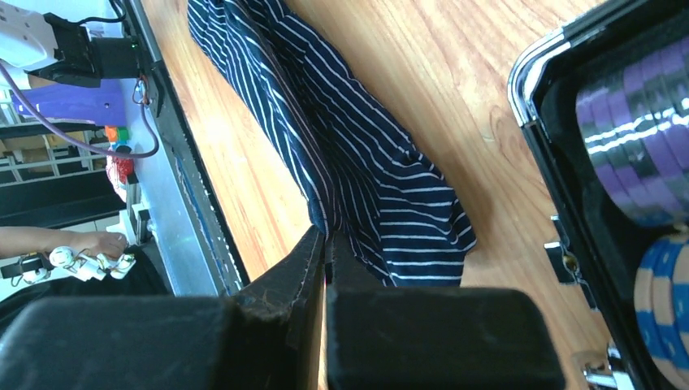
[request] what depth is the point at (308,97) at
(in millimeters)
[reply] 215 millimeters
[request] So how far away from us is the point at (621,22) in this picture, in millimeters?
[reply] 80 millimeters
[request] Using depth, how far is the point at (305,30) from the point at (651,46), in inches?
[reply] 6.9 inches
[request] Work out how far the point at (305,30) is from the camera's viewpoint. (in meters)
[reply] 0.213 meters
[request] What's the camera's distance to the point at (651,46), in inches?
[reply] 3.1 inches
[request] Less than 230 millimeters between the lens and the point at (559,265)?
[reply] yes
